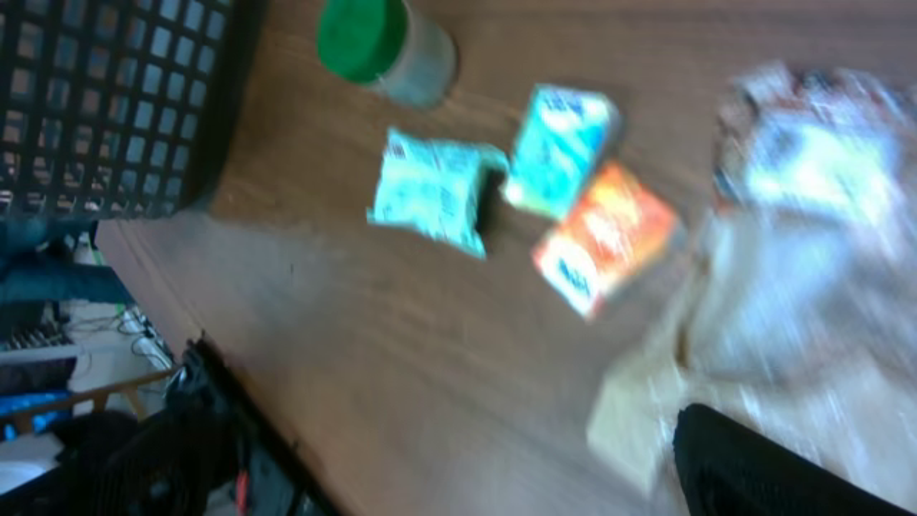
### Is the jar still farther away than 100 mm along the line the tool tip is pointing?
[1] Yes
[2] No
[1] Yes

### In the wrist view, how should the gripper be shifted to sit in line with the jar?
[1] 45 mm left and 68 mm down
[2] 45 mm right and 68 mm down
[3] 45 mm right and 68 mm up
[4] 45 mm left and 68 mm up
[4] 45 mm left and 68 mm up

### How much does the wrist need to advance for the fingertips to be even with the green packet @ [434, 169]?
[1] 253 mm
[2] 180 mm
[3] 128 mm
[1] 253 mm

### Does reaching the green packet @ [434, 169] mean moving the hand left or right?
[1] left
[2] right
[1] left

